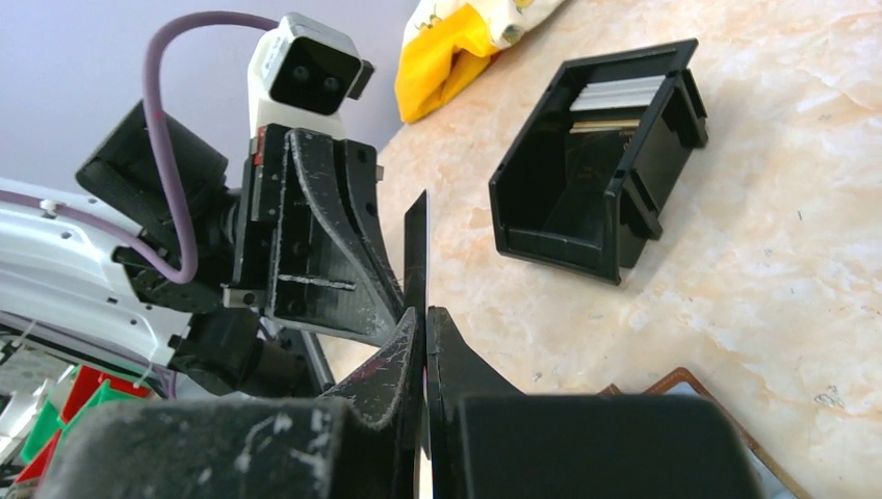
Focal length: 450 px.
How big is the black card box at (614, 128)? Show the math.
True size ≈ 18.6 cm
Opposite edges: (548, 263), (654, 47)
Apparent size = sqrt((654 - 548)^2 + (263 - 47)^2) = 241 px
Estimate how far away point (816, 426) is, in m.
0.23
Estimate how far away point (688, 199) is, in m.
0.35
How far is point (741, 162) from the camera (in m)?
0.33
